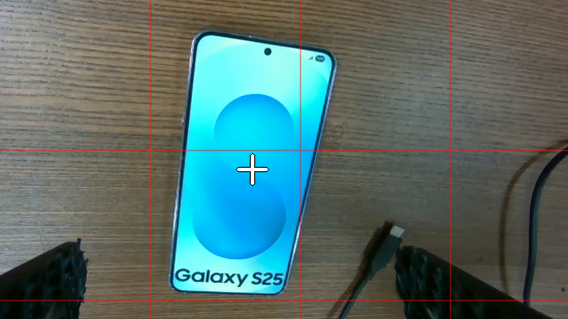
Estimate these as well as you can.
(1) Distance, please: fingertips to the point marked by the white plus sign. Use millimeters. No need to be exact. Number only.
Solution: 83
